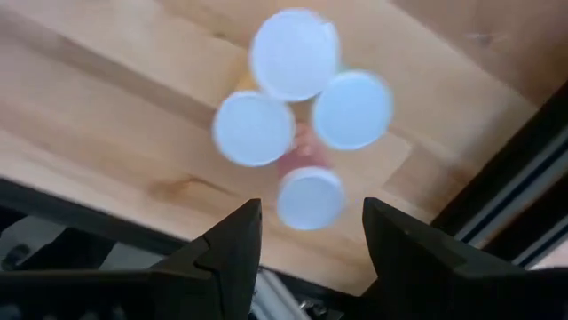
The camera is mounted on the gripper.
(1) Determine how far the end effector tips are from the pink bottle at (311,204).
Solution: From the end effector fingertips to the pink bottle at (311,204) it is 0.5 centimeters.
